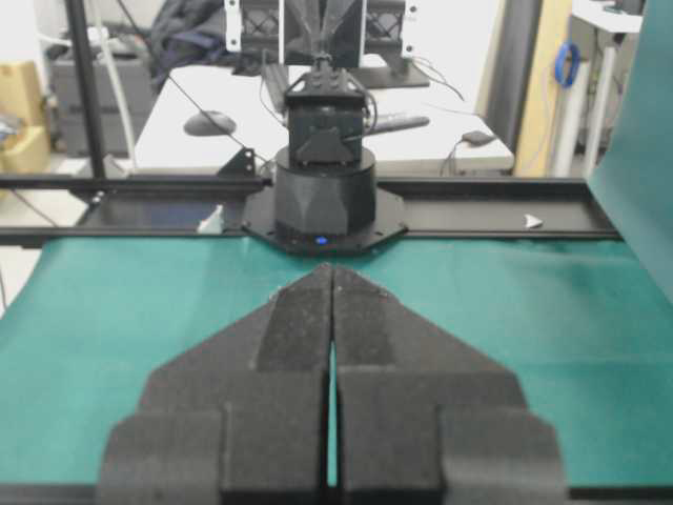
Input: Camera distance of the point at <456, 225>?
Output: 84.6 centimeters
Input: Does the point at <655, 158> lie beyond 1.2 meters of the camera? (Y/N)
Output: N
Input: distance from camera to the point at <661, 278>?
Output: 69.0 centimeters
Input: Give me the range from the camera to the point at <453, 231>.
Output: 82.0 centimeters
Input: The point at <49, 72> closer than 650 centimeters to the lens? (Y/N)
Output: Y
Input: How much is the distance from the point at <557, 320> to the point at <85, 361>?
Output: 44.4 centimeters
